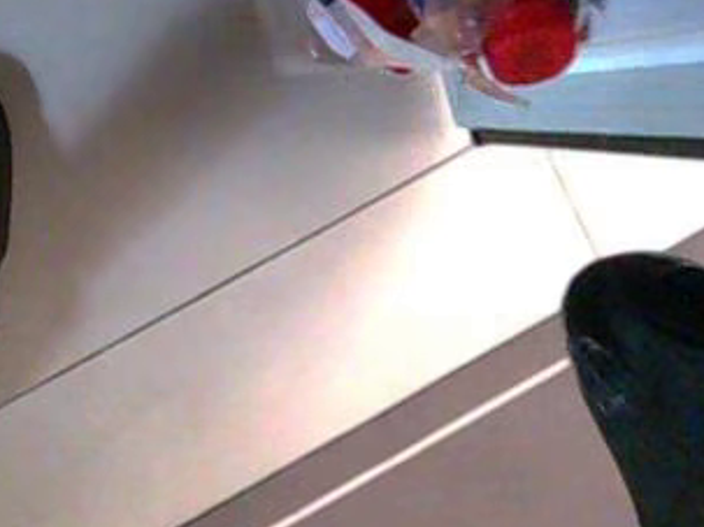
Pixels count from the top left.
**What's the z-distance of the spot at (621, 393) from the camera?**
0.098 metres

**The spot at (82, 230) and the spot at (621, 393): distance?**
0.516 metres

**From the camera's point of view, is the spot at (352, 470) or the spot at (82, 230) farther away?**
the spot at (352, 470)

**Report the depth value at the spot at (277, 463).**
0.636 metres

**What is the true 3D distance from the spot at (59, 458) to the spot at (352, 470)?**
0.200 metres

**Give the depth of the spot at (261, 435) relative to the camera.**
0.630 metres

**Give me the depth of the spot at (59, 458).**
0.603 metres

